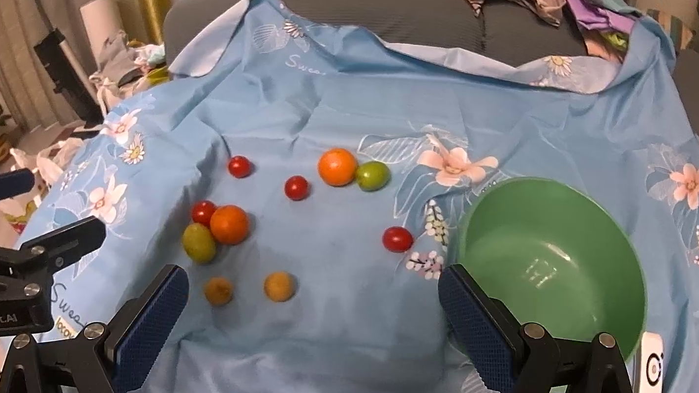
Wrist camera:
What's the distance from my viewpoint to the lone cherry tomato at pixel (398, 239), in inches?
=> about 11.1 inches
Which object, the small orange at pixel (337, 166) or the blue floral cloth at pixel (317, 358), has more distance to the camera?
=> the small orange
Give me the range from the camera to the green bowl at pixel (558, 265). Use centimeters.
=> about 23.5 centimeters
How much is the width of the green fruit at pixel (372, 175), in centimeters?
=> about 4.2 centimeters
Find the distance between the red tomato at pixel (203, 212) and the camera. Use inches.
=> about 12.6 inches
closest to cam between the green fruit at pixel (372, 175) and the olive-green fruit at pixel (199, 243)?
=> the olive-green fruit
